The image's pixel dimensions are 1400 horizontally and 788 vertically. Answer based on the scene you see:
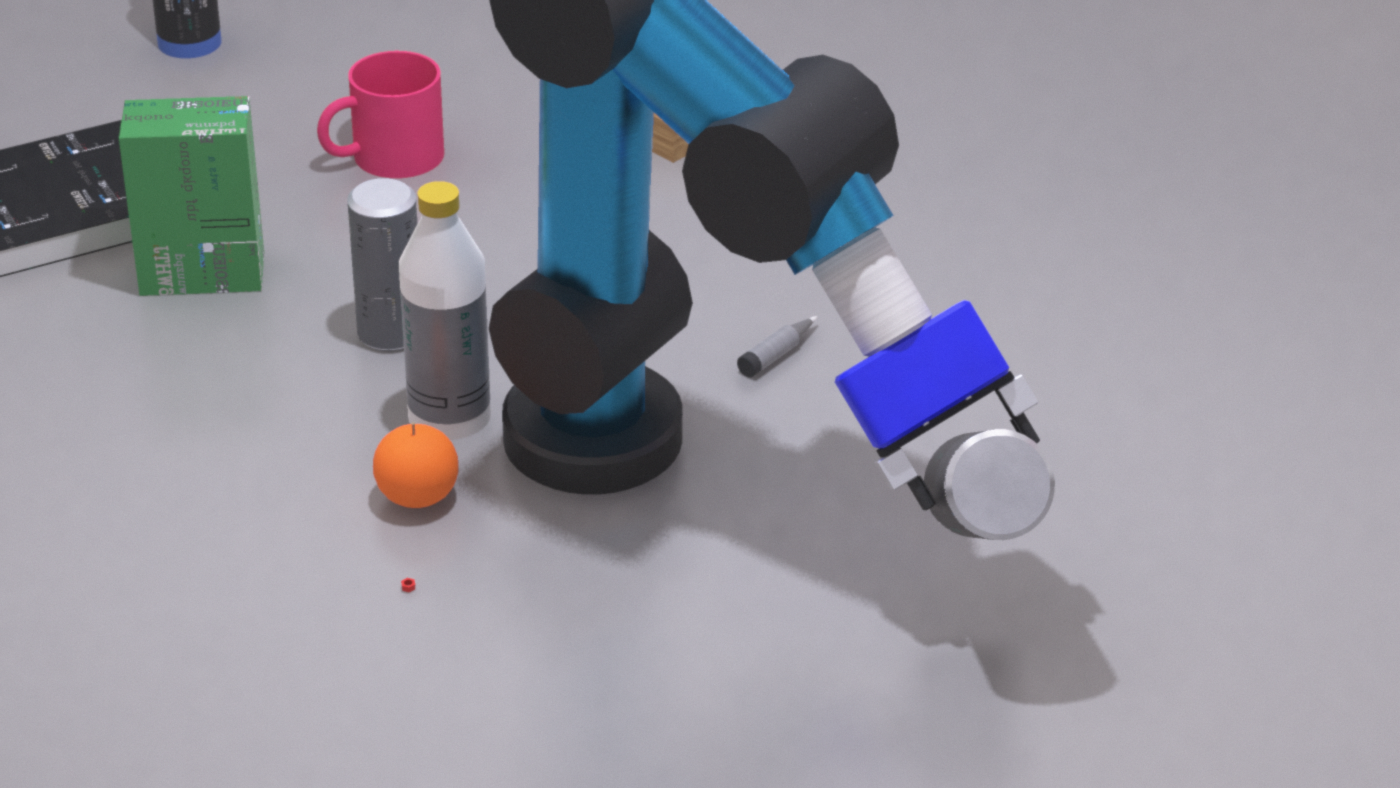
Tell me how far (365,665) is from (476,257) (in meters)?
0.33

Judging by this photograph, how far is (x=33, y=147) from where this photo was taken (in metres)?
2.42

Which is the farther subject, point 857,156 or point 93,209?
point 93,209

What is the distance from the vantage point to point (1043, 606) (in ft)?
6.52

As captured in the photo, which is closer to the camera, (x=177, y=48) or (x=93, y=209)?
(x=93, y=209)

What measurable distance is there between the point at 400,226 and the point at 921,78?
62.9cm

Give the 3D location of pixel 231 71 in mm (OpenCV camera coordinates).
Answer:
(-431, -297, 2575)

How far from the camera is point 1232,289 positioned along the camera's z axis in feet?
7.58

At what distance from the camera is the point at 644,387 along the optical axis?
82.47 inches

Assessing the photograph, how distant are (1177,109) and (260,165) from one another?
82.6 cm

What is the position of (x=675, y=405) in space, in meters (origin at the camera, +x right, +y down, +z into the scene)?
(-0.019, 0.009, 2.114)

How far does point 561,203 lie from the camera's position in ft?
6.44

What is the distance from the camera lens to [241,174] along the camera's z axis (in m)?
2.22

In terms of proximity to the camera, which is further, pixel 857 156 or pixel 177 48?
pixel 177 48

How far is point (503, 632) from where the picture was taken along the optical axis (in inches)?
77.07

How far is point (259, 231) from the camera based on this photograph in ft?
7.52

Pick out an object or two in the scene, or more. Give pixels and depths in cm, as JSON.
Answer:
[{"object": "bottle", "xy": [445, 319], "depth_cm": 206.7}, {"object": "box", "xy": [192, 195], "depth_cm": 222.9}]

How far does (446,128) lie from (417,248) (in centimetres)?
46.8
